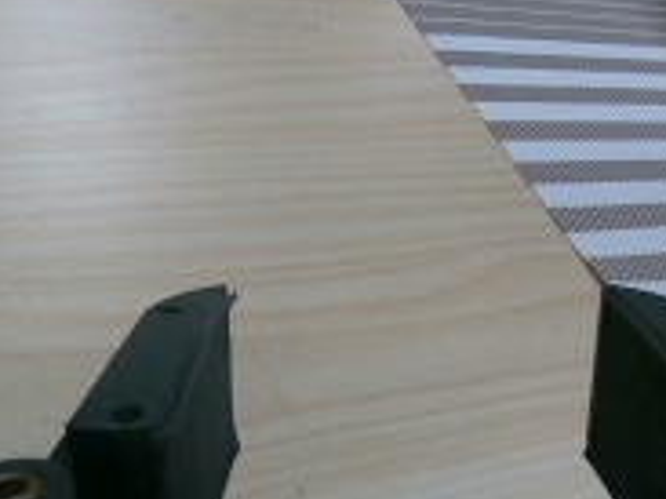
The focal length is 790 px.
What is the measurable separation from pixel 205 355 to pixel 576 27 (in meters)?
0.313

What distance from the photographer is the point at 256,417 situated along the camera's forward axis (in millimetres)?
167

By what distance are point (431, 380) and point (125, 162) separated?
0.334 feet

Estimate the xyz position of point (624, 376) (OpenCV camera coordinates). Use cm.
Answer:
(3.5, 1.5, 9.3)

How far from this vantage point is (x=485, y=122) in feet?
0.906

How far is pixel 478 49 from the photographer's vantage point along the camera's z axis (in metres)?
0.316

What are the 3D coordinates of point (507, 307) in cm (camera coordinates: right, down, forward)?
(4.7, 1.6, 20.9)

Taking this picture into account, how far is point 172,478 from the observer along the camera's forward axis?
0.236 ft

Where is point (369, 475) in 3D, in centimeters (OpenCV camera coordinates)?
(0.8, 4.7, 16.2)

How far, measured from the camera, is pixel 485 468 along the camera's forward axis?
17.0 cm

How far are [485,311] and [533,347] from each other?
15 millimetres

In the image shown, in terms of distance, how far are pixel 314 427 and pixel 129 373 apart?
9.3 centimetres

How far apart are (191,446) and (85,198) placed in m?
0.138

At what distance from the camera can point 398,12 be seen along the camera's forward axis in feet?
1.060

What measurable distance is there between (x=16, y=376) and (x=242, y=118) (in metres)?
0.113

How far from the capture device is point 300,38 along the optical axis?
0.950ft

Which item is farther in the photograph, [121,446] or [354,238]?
[354,238]

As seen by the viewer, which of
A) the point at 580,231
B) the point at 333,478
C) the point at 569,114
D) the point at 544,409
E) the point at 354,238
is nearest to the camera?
the point at 333,478

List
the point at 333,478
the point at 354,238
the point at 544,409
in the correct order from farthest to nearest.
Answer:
the point at 354,238 > the point at 544,409 > the point at 333,478

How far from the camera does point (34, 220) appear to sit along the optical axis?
0.194 meters

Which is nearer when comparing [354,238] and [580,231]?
[354,238]

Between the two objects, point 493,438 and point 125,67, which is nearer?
point 493,438

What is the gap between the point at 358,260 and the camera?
0.209 meters
